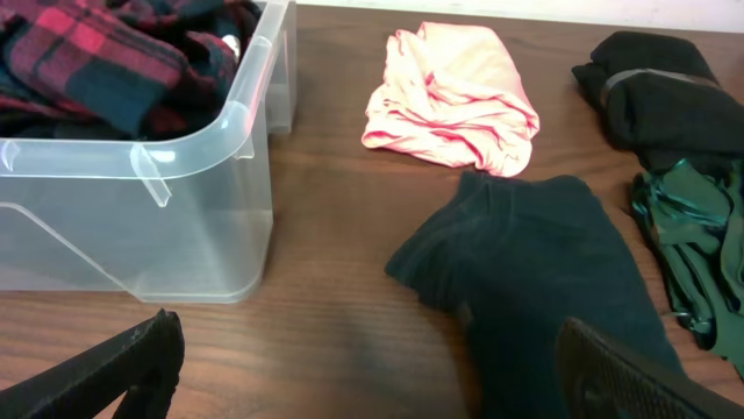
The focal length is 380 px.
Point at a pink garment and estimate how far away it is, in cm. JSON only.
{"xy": [450, 112], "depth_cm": 32.3}
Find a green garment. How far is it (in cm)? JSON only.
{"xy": [688, 204], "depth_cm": 25.2}
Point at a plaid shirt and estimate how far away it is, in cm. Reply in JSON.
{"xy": [120, 62], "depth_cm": 18.6}
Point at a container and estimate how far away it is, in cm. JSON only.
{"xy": [135, 217], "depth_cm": 15.6}
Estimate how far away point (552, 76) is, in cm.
43.5
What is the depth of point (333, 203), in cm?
29.2
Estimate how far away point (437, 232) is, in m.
0.25
